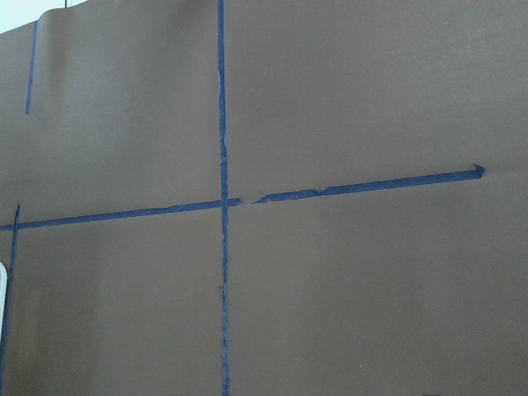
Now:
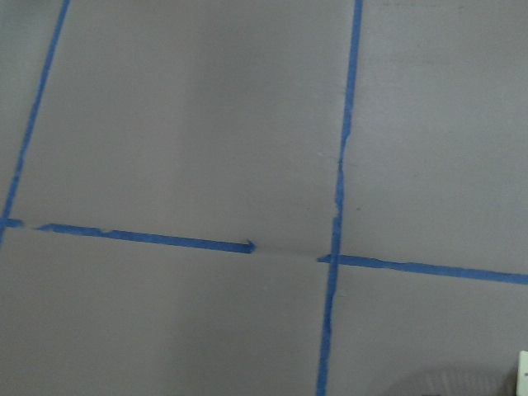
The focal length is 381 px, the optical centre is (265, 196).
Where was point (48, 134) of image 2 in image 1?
[241, 118]
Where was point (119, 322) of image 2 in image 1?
[359, 270]
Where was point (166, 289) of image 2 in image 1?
[398, 230]
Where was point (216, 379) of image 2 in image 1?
[480, 307]
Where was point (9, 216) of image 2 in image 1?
[228, 197]
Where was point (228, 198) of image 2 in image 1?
[439, 129]
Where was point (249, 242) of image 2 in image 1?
[477, 166]
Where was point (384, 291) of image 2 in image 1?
out of view
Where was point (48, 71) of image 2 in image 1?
[224, 64]
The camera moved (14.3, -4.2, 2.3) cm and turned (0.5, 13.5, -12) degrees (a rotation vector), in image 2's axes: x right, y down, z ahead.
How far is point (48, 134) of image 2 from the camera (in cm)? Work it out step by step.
In image 1: (241, 118)
Lens distortion: small
Without the rotation = (241, 118) rotated by (-0.5, -13.5, 12) degrees = (166, 105)
Parallax in x = 166 - 48 = 118 px
Pixels from centre = 166 - 265 = -99 px
Depth = (focal length × move right - pixels from centre × move ahead) / parallax = (381 × 14.3 - (-99) × 2.3) / 118 = (5448.3 - (-227.7)) / 118 = 5676 / 118 = 48.1 cm
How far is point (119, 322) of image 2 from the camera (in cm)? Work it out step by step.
In image 1: (359, 270)
Lens distortion: small
Without the rotation = (359, 270) rotated by (-0.5, -13.5, 12) degrees = (251, 280)
Parallax in x = 251 - 119 = 132 px
Pixels from centre = 251 - 265 = -14 px
Depth = (focal length × move right - pixels from centre × move ahead) / parallax = (381 × 14.3 - (-14) × 2.3) / 132 = (5448.3 - (-32.2)) / 132 = 5480.5 / 132 = 41.5 cm
